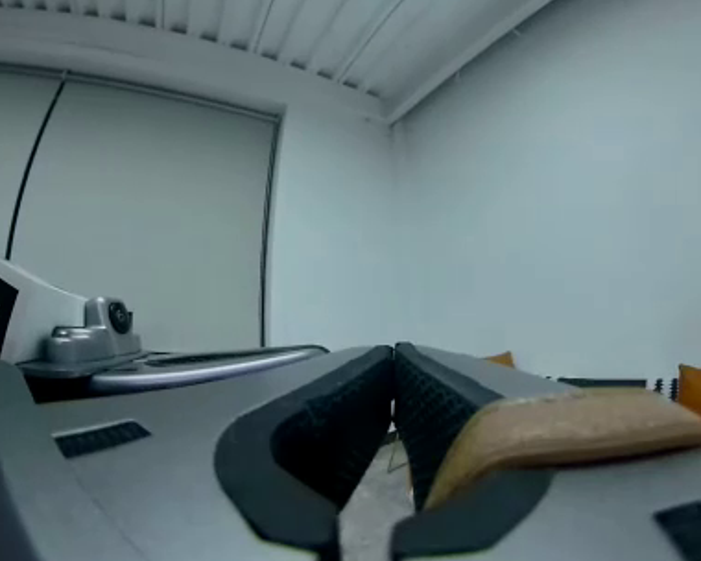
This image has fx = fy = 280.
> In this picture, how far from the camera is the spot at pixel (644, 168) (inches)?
approximately 34.9 in
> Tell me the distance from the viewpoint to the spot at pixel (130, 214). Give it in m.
approximately 1.861 m
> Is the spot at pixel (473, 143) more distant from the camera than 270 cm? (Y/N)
N
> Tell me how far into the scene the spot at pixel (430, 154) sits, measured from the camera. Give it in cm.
approximately 230.3 cm
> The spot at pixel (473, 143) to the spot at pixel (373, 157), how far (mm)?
approximately 1035 mm
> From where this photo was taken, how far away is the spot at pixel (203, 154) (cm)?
approximately 208.9 cm
